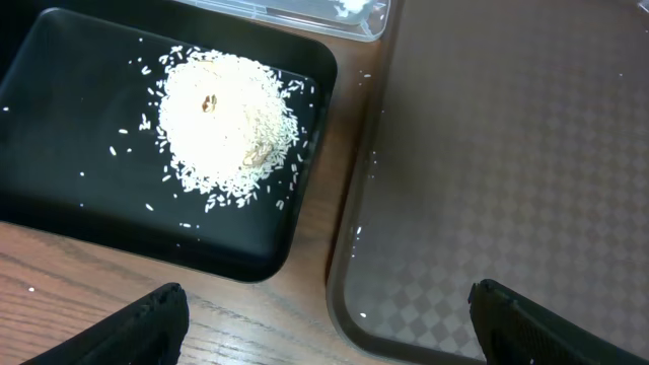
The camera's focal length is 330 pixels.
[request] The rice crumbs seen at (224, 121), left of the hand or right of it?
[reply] left
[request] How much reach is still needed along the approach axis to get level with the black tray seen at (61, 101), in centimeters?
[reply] roughly 19.4 centimeters
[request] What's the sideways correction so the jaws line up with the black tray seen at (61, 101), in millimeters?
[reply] left by 215 millimeters
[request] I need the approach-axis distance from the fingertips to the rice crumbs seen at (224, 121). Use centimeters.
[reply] roughly 19.3 centimeters
